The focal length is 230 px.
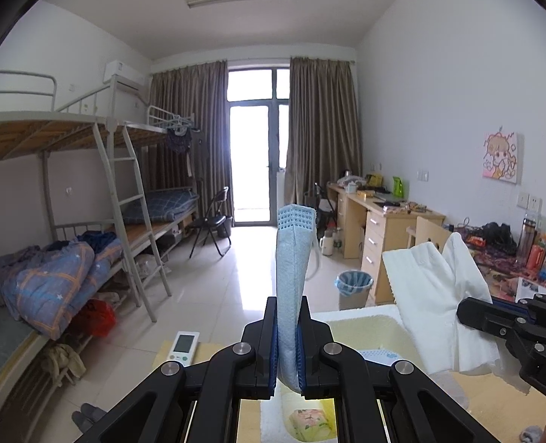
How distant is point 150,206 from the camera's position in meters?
2.760

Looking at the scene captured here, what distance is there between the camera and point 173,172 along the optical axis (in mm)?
3393

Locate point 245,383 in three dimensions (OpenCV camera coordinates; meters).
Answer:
(-0.010, 0.052, 0.062)

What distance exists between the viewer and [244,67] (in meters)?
3.096

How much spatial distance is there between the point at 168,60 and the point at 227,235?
316.1cm

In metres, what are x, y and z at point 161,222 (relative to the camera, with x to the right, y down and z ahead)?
(-1.318, -0.013, 2.541)

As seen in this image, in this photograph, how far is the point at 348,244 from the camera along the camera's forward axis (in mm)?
2442

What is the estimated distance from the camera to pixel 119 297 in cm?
155.6

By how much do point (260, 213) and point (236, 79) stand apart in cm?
226.5

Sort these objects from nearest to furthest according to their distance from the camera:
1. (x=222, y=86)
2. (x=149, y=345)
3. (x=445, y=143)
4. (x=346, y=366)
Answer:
1. (x=346, y=366)
2. (x=149, y=345)
3. (x=445, y=143)
4. (x=222, y=86)

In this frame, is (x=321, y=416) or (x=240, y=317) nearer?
(x=321, y=416)

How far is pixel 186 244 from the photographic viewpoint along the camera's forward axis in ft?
9.932

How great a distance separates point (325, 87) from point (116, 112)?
302.4 cm

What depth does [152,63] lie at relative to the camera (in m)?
2.922

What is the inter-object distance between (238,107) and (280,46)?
1251 millimetres

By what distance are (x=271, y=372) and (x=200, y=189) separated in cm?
356.6

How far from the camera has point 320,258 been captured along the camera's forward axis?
2.535 metres

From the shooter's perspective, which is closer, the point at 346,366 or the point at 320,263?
the point at 346,366

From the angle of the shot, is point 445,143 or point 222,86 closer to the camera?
point 445,143

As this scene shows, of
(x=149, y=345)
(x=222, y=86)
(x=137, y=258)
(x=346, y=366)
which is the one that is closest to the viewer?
(x=346, y=366)

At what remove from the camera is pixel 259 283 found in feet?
6.762

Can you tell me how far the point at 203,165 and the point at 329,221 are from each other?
6.449 feet

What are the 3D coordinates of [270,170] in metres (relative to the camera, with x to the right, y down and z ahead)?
(-0.048, -0.789, 3.577)
